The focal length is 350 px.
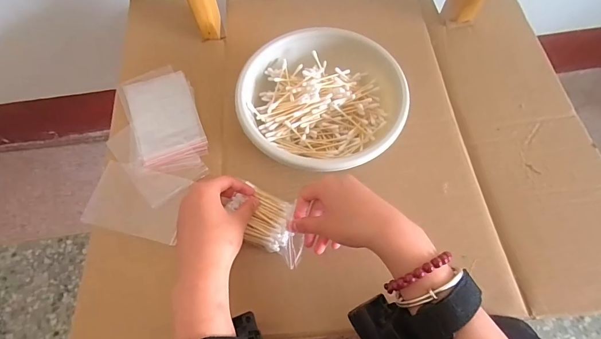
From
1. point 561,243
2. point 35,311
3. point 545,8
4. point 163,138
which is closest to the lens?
point 561,243

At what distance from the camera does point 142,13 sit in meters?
0.533

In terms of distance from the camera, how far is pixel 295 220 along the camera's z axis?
36.1 centimetres

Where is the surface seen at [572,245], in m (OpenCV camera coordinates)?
(0.286, 0.079, 0.366)

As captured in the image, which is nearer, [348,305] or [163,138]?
[348,305]

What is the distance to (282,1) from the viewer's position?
554 millimetres

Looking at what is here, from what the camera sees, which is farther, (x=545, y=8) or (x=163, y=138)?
(x=545, y=8)

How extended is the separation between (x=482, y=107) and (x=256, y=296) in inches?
14.87

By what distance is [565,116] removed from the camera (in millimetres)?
444

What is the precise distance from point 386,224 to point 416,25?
0.392 metres

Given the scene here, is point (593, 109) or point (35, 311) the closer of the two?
point (35, 311)

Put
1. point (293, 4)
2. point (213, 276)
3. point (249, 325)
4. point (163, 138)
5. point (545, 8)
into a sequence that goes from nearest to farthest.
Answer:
1. point (213, 276)
2. point (249, 325)
3. point (163, 138)
4. point (293, 4)
5. point (545, 8)

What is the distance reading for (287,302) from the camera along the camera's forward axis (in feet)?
1.185

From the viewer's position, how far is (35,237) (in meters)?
0.865

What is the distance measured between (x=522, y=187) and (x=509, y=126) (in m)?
0.087

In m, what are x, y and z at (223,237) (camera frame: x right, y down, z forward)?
(-0.064, 0.057, 0.292)

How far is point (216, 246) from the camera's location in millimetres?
284

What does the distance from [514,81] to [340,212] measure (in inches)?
13.59

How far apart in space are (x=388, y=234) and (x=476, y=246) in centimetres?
16.5

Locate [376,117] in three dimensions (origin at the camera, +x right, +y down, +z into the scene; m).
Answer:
(0.094, -0.064, 0.429)

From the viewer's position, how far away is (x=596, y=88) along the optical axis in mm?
1022

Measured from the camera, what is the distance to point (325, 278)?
36.8 cm
